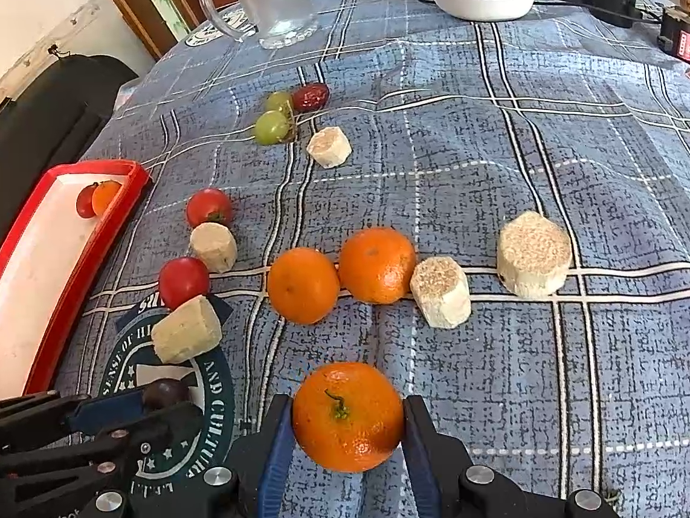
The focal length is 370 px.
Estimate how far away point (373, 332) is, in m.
0.178
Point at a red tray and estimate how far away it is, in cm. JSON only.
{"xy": [51, 255], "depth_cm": 29.4}
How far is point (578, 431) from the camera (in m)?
0.130
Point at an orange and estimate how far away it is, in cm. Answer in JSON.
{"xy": [347, 410], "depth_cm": 10.3}
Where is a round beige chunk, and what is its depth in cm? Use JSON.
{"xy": [535, 255], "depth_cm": 14.3}
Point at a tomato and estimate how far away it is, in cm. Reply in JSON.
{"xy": [209, 205], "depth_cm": 21.9}
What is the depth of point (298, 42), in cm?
35.2
